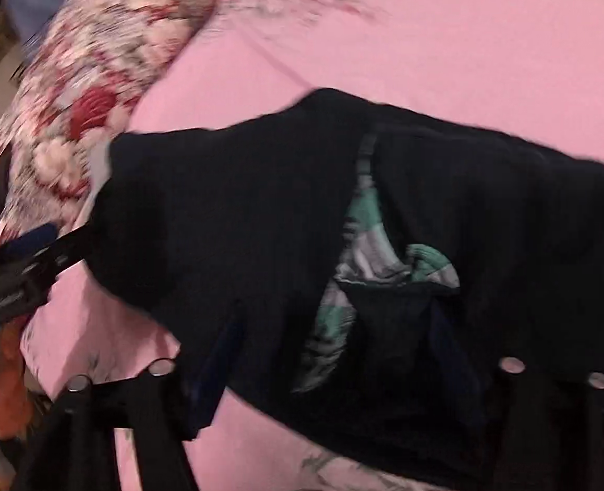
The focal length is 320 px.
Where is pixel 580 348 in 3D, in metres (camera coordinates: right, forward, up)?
(0.110, 0.088, -0.045)

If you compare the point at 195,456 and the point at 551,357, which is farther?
the point at 195,456

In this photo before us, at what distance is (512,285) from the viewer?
107 millimetres

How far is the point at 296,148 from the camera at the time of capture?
177 millimetres

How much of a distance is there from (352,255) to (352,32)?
21.1 centimetres

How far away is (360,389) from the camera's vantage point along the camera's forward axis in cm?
12.1

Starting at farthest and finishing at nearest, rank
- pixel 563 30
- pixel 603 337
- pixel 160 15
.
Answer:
pixel 160 15, pixel 563 30, pixel 603 337

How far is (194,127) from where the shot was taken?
29.0 centimetres

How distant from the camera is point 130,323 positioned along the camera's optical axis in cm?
21.8

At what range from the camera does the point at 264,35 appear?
11.60 inches

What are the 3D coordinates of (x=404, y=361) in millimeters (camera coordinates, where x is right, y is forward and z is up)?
(39, 115, -46)

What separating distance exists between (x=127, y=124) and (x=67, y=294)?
23.2 cm

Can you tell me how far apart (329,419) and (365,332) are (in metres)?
0.042

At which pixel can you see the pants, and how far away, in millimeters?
[577,246], 96 millimeters

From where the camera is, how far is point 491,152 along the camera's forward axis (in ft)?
0.393

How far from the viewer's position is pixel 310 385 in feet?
0.428

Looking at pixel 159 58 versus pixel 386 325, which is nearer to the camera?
pixel 386 325

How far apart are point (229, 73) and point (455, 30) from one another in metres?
0.224
